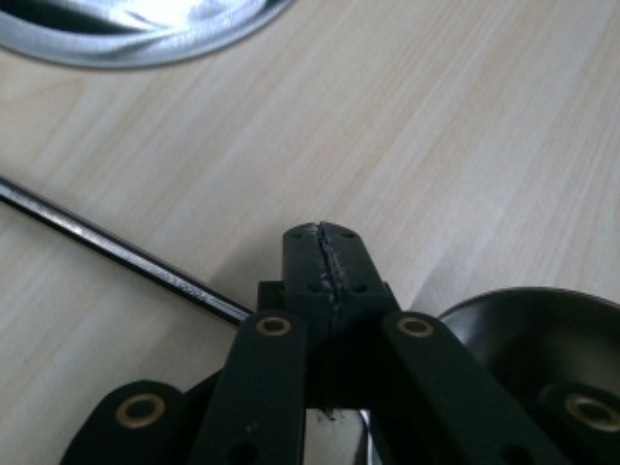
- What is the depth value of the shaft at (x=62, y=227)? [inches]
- 4.3 inches
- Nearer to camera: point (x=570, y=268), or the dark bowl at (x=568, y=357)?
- the dark bowl at (x=568, y=357)
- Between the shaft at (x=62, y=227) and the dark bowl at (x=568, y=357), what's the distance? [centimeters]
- 13.1 centimeters
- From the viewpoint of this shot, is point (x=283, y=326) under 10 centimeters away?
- yep
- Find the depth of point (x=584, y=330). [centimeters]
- 10.2 centimeters
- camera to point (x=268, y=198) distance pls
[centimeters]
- 12.5 centimeters
